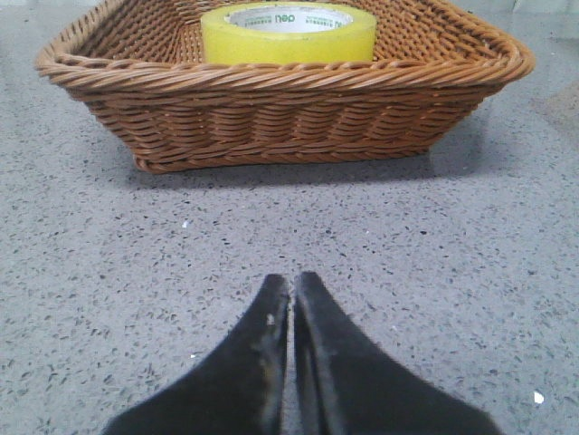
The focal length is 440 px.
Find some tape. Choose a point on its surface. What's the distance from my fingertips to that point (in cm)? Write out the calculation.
Where the fingertips would meet: at (288, 326), depth ≈ 11.6 cm
Tape: at (322, 41), depth ≈ 24.8 cm
Ahead = object depth - fingertip depth = 24.8 - 11.6 = 13.2 cm
Right of the fingertips ≈ 1.8 cm
Down from the fingertips ≈ -12.1 cm
Straight-line distance = √(ahead² + right² + down²) = √(13.2² + 1.8² + (-12.1)²) = 18.0 cm
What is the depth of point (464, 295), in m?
0.18
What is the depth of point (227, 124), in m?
0.23
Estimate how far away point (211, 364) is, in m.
0.07
